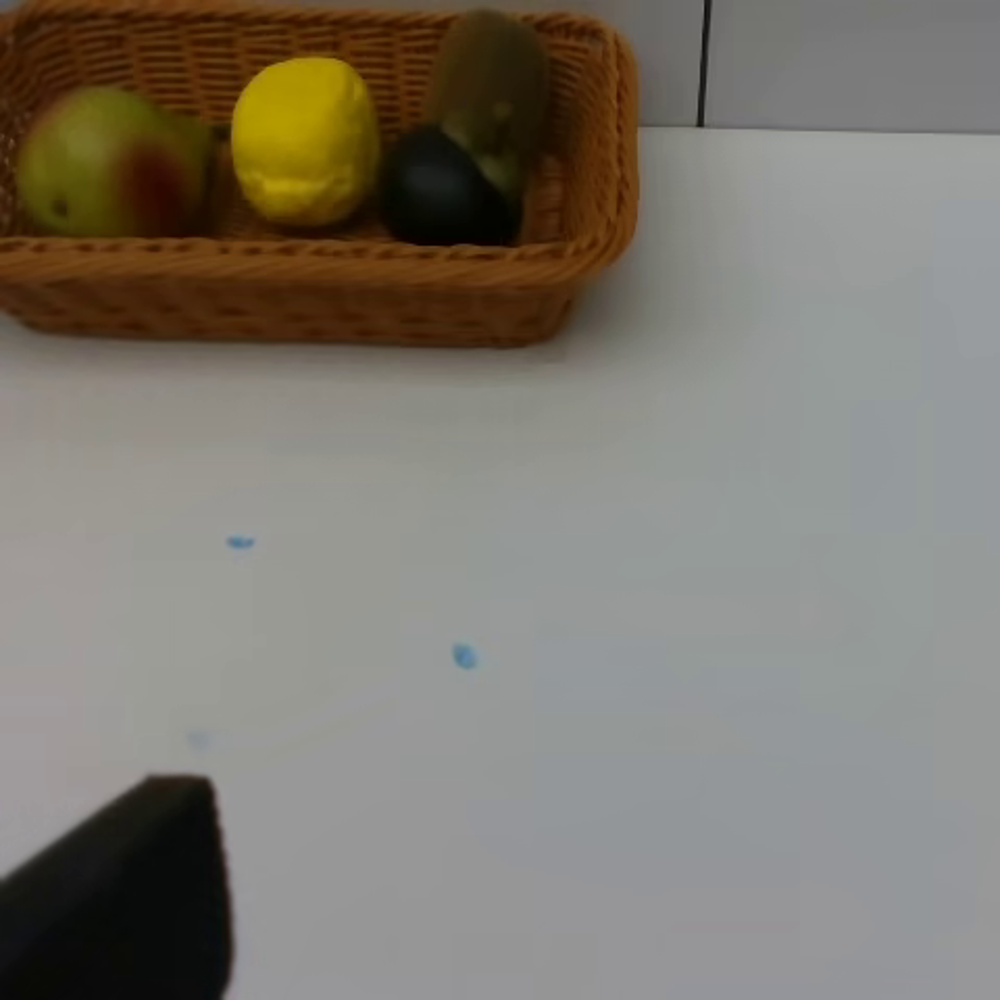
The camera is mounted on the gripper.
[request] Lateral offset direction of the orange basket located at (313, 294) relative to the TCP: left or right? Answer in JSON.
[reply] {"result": "left"}
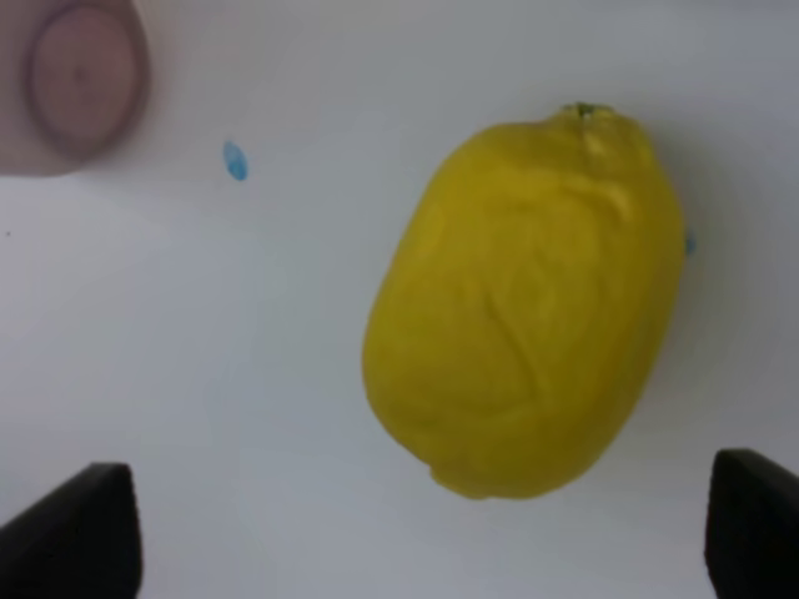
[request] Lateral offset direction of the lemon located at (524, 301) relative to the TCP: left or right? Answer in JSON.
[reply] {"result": "right"}
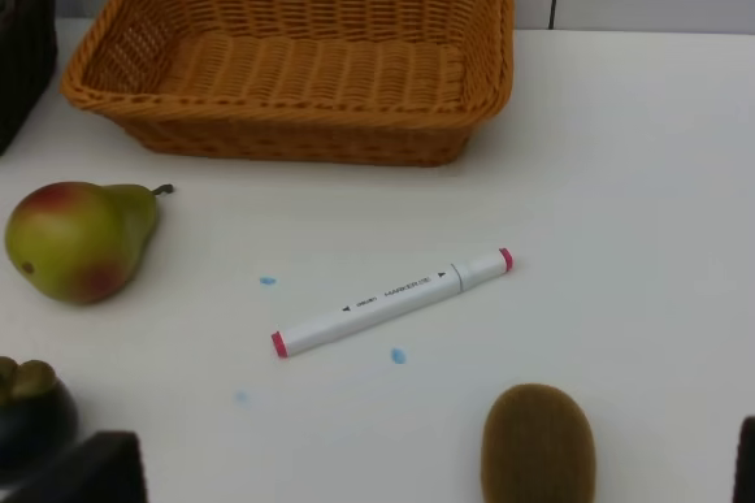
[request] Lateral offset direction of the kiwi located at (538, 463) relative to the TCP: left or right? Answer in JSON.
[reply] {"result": "right"}
